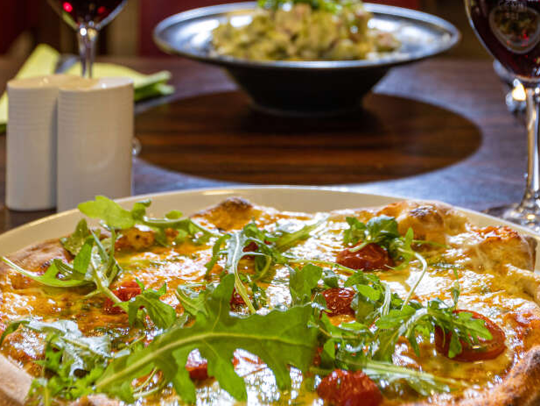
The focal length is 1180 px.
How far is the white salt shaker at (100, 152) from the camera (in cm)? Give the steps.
Endpoints: (77, 77), (77, 206)
Real size ≈ 9.2 cm
Size in the image = 206 - 77 = 129 px
Depth = focal length × real size / size in the image = 1180 × 9.2 / 129 = 84.2 cm
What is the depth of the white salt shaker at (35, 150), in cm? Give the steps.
Endpoints: (36, 76), (35, 211)
Real size ≈ 9.9 cm
Size in the image = √((36 - 35)² + (211 - 76)²) = 135 px
Depth = focal length × real size / size in the image = 1180 × 9.9 / 135 = 86.5 cm
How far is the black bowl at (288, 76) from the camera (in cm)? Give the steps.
Endpoints: (153, 37), (458, 41)
Real size ≈ 29.4 cm
Size in the image = √((458 - 153)² + (41 - 37)²) = 305 px
Depth = focal length × real size / size in the image = 1180 × 29.4 / 305 = 113.7 cm
